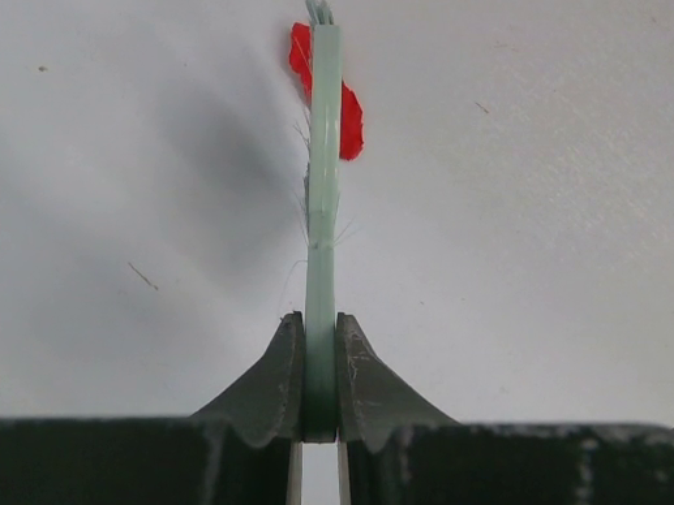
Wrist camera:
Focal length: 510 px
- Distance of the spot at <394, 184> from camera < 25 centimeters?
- no
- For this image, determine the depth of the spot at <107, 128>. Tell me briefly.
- The spot at <107, 128> sits about 32 centimeters away.
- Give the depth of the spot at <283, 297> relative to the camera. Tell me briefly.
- Roughly 32 centimeters from the viewpoint.
